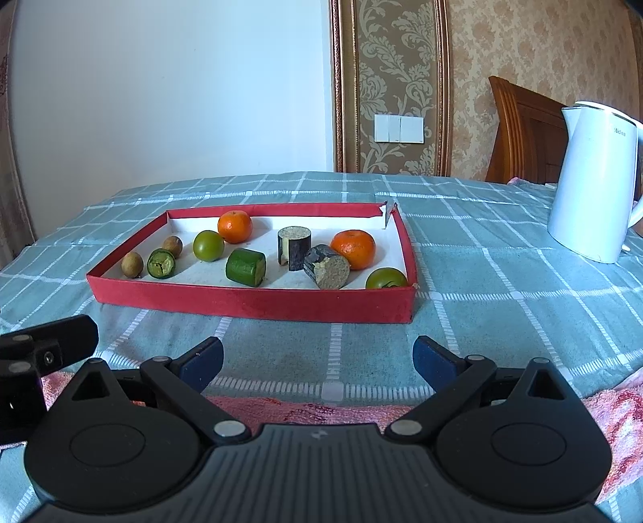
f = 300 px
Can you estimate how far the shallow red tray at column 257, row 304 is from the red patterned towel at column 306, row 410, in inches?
Roughly 3.9 inches.
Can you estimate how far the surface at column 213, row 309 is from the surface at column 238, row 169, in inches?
Roughly 30.5 inches.
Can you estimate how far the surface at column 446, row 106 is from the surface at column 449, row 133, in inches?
Roughly 3.8 inches.
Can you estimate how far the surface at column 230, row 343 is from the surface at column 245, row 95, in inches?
Roughly 33.1 inches.
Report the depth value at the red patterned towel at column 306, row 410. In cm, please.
It's 14.7 centimetres away.
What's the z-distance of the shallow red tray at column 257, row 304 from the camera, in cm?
Looks like 22.3 centimetres.
